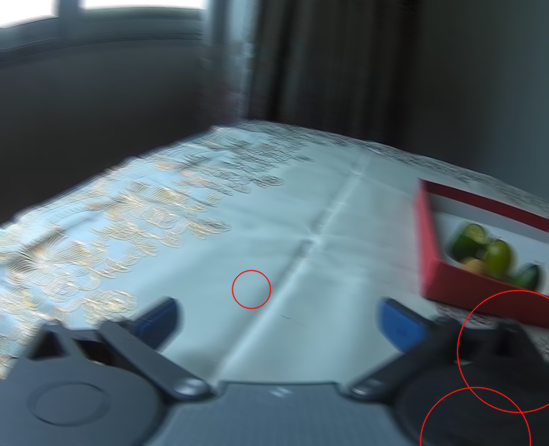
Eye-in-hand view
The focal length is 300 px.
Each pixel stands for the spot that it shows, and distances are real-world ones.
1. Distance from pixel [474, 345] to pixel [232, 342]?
12.6cm
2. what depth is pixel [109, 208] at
27.6cm
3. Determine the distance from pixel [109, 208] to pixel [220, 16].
61.0cm
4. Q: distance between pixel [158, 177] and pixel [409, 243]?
29.5cm
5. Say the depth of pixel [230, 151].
45.3cm
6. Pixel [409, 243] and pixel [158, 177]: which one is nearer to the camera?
Pixel [409, 243]
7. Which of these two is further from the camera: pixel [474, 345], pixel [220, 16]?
Pixel [220, 16]
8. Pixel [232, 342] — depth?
16.1cm
